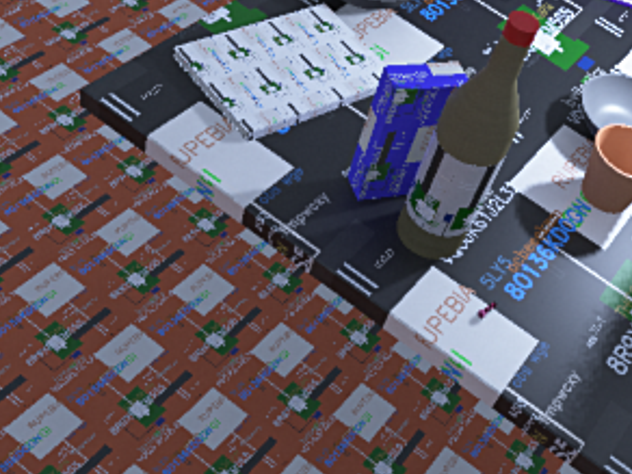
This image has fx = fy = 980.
**Question:** Between the bottle @ (x=468, y=148) and the cup @ (x=626, y=156), which is at greater depth?
**Answer:** the cup

**Question:** Between the box @ (x=401, y=126) and the spot at pixel (x=135, y=24), which is at greater depth?
**Answer:** the spot at pixel (x=135, y=24)

**Question:** Between the spot at pixel (x=33, y=102) and the spot at pixel (x=291, y=91), which is at greater depth?
**Answer:** the spot at pixel (x=33, y=102)

**Question:** Between the spot at pixel (x=557, y=156) and the spot at pixel (x=273, y=332), which is at greater depth?
**Answer:** the spot at pixel (x=273, y=332)

**Question:** What's the depth to the spot at pixel (x=323, y=9)?
**Answer:** approx. 50.1 in

